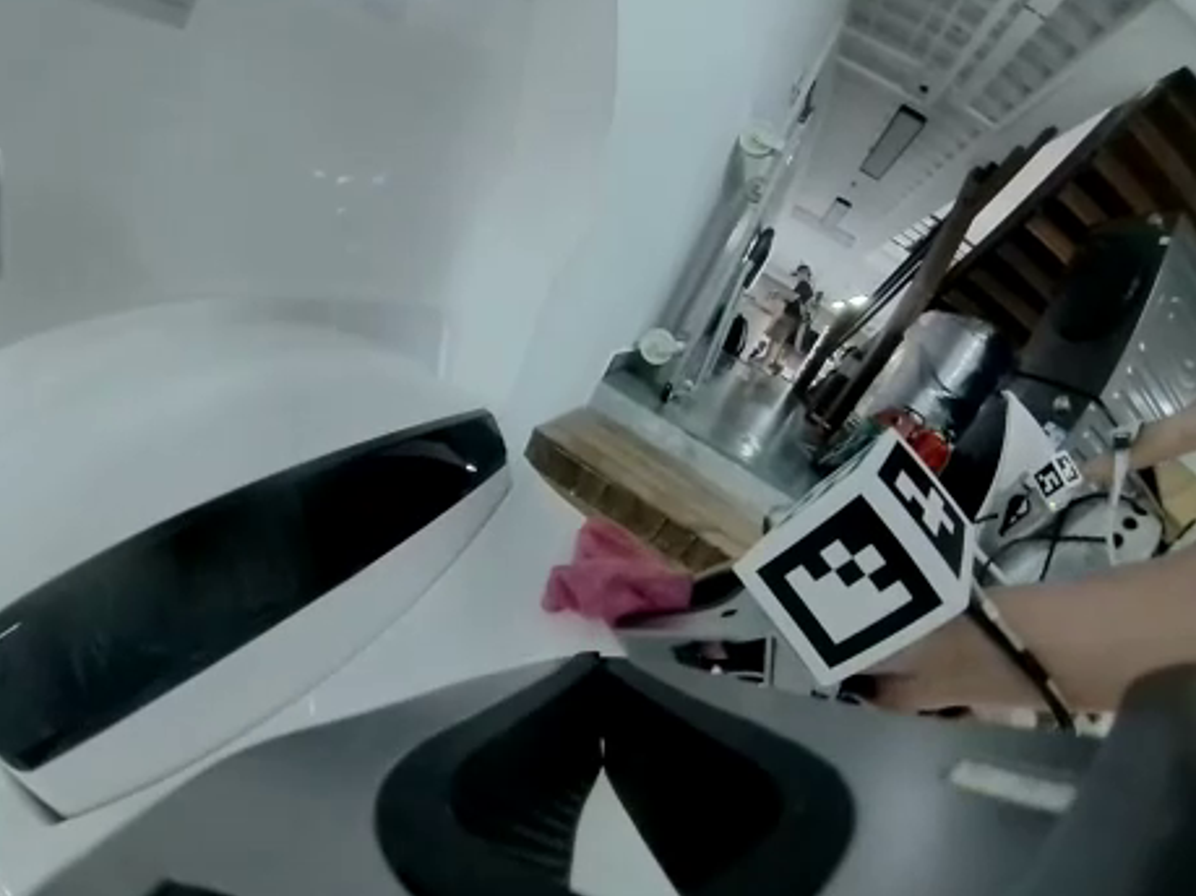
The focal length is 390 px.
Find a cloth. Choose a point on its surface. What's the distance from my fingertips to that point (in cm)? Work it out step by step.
Where the fingertips would meet: pixel (615, 643), depth ≈ 11.0 cm
Cloth: pixel (605, 574), depth ≈ 24.4 cm
Ahead = object depth - fingertip depth = 24.4 - 11.0 = 13.4 cm
Right of the fingertips ≈ 0.3 cm
Down from the fingertips ≈ 1.8 cm
Distance = √(ahead² + right² + down²) = √(13.4² + 0.3² + 1.8²) = 13.5 cm
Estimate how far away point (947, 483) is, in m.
1.204
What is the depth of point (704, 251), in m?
1.487
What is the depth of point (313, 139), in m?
0.134
